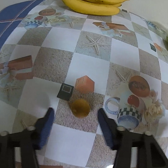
Prompt: How far is the yellow fruit near (80,108) from me, looking through this camera? No need to be exact.
Response: Approximately 12 cm.

